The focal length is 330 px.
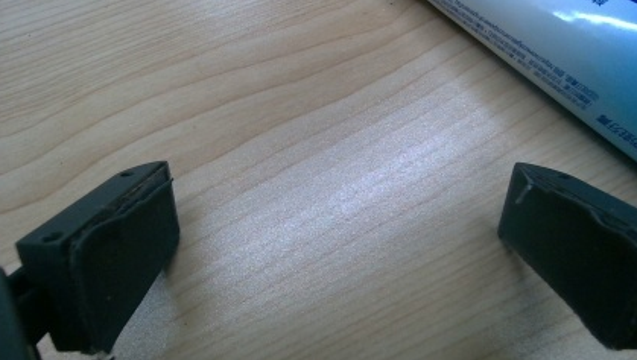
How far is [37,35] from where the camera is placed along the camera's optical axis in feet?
0.406

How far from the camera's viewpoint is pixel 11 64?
0.389 ft

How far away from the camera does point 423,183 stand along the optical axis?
0.105 metres

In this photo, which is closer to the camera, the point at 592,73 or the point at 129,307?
the point at 129,307

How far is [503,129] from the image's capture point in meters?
0.114

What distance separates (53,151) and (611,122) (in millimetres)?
174

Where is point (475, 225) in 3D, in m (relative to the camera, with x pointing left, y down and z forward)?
(-0.048, 0.014, 0.101)

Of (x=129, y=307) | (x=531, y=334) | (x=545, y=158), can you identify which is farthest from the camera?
(x=545, y=158)

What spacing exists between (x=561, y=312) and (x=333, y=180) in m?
0.075

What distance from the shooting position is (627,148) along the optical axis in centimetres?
10.0

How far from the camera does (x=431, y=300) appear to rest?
9.2cm

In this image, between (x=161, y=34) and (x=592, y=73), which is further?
(x=161, y=34)

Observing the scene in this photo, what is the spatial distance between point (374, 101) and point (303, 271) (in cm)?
6.3

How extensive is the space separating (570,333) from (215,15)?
0.520 feet

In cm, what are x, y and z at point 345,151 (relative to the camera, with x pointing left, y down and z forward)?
(-0.9, -1.0, 10.9)

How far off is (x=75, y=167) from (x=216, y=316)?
0.066m

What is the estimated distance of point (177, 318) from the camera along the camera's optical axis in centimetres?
8.9

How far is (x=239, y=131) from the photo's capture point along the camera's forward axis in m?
0.110

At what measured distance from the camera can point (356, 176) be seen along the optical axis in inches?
4.16

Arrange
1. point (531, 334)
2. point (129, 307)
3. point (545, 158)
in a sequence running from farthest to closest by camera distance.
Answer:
point (545, 158)
point (531, 334)
point (129, 307)

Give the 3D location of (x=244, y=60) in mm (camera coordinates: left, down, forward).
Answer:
(28, -44, 122)

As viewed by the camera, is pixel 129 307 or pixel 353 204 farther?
pixel 353 204

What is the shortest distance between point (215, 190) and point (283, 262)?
0.031 meters
